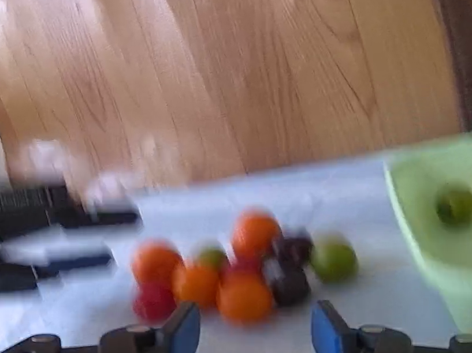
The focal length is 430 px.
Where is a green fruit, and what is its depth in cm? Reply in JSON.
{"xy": [335, 264], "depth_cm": 25.1}
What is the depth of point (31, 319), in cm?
32.4
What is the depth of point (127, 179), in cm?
62.3
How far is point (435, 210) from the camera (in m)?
0.274
